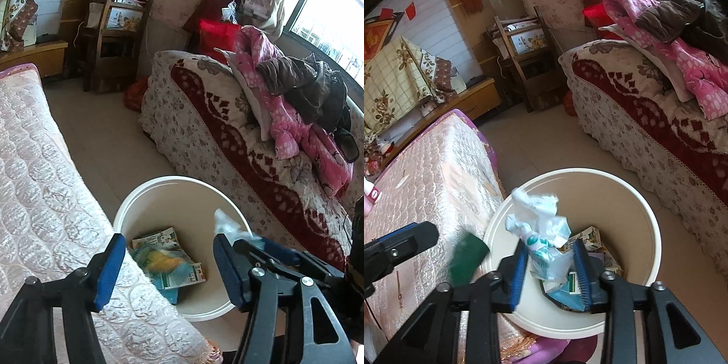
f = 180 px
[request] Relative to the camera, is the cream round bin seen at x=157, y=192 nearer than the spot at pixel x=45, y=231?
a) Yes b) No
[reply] b
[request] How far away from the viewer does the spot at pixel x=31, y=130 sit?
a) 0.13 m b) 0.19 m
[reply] b
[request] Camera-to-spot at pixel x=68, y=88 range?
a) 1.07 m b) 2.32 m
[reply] a
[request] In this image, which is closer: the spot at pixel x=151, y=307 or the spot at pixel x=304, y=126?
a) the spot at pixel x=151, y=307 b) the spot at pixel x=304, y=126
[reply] a
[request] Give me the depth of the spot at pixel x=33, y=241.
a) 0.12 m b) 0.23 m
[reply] a
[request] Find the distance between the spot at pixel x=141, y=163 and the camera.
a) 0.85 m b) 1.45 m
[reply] a
